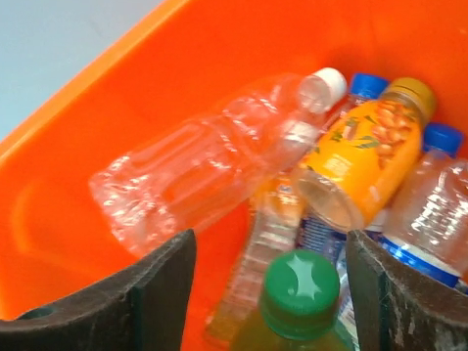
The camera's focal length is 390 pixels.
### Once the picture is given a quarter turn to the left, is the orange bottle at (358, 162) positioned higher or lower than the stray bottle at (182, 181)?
Higher

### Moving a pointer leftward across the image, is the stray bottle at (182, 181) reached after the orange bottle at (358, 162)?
Yes

